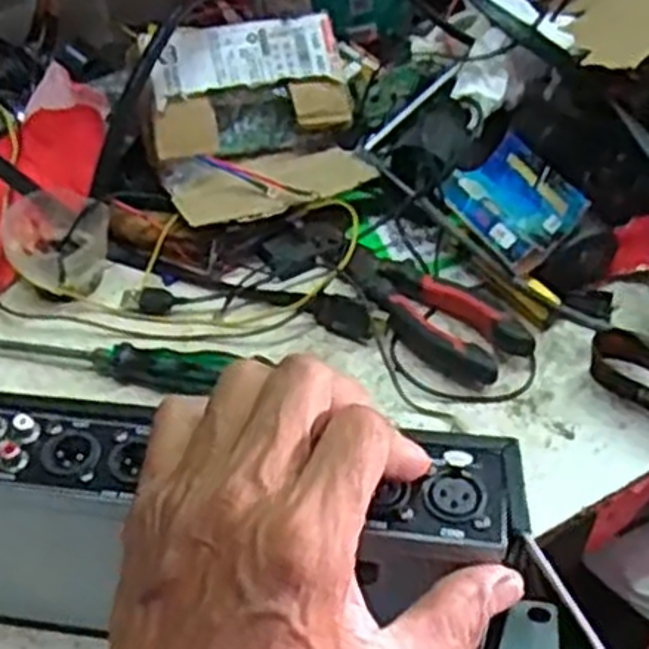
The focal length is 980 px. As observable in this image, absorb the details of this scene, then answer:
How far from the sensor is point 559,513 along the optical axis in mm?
480

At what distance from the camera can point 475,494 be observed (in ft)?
1.18

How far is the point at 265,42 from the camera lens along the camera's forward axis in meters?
0.61

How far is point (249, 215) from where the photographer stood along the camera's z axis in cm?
58.9

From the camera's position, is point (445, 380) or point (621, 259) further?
point (621, 259)

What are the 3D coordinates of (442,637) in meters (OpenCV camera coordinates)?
(0.038, 0.102, 0.324)

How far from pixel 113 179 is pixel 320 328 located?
0.18 meters

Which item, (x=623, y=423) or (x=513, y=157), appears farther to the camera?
(x=513, y=157)

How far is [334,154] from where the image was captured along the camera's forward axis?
25.12 inches

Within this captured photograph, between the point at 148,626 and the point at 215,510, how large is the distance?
4.3 centimetres

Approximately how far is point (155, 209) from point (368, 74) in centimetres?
18.3

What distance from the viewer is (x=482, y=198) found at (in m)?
0.58

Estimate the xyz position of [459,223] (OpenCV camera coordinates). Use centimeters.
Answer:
(8.0, -6.0, 58.9)

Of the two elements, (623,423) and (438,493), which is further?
(623,423)

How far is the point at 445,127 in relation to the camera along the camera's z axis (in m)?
0.60

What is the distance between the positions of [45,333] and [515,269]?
276 mm

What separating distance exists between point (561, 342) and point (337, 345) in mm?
125

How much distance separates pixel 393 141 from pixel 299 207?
7.9cm

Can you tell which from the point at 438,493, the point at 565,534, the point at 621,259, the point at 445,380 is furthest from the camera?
the point at 621,259

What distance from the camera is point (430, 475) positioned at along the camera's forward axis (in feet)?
1.19

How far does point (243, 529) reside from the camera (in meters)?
0.30

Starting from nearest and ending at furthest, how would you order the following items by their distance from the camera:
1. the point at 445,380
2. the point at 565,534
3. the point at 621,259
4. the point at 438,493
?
the point at 438,493
the point at 565,534
the point at 445,380
the point at 621,259

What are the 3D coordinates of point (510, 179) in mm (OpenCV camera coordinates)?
(111, -87, 590)
